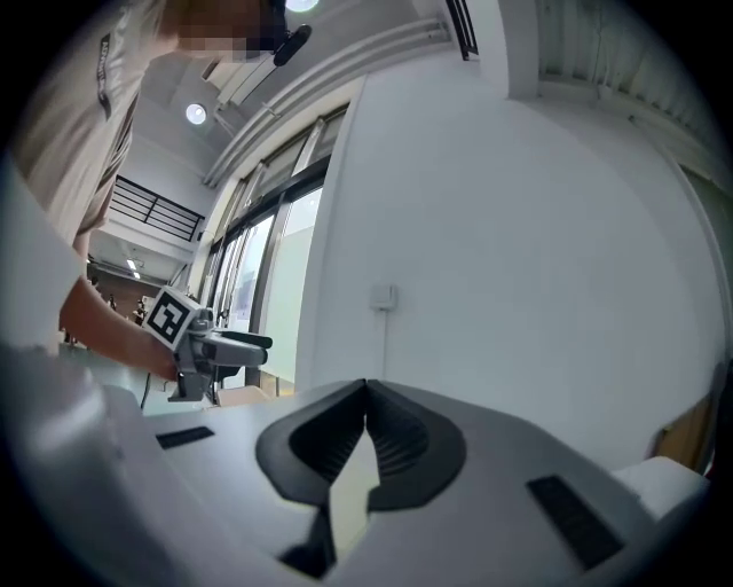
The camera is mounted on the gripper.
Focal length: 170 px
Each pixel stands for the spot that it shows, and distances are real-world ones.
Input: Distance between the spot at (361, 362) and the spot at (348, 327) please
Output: 5.1 inches
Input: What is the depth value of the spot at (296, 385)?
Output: 24.5 inches
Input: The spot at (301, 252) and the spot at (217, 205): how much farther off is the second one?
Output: 66.9 inches
